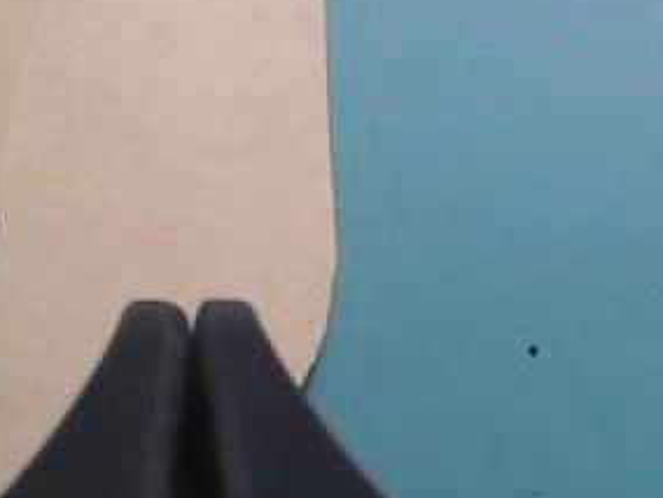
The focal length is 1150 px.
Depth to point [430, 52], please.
420 mm
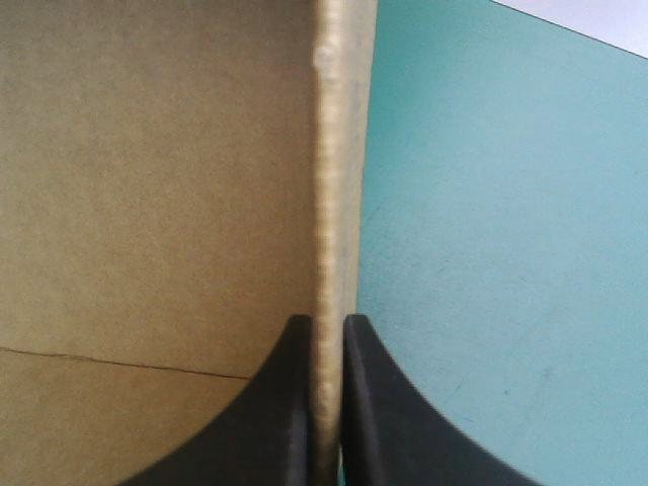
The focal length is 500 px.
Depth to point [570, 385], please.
409 mm
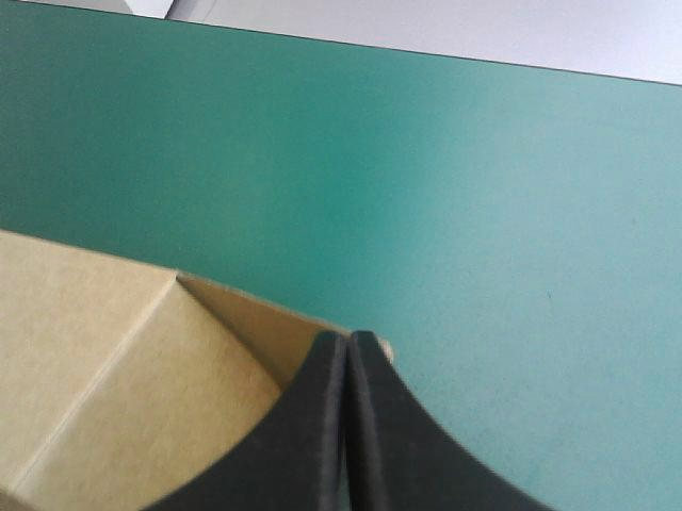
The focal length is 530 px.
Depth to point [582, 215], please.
415 mm
